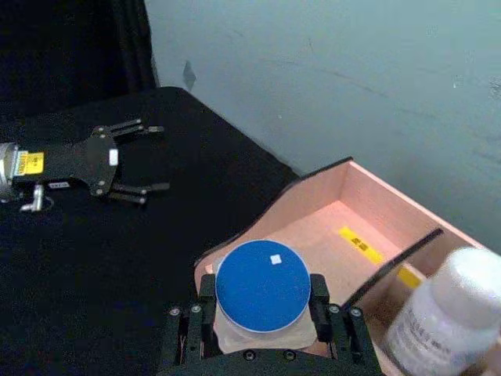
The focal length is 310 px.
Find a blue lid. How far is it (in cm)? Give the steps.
Location: (279, 301)
Edge pixels: (216, 286), (310, 286)
Apparent size = 310 − 216 = 94 px
True size ≈ 4.5 cm
Distance = focal length × true size / apparent size = 310 × 4.5 / 94 = 14.8 cm
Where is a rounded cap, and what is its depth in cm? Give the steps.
Location: (466, 282)
Edge pixels: (465, 247), (465, 325)
Apparent size = 325 − 247 = 78 px
True size ≈ 3.9 cm
Distance = focal length × true size / apparent size = 310 × 3.9 / 78 = 15.5 cm
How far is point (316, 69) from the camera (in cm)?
41.4
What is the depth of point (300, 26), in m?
0.408
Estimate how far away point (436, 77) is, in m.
0.296
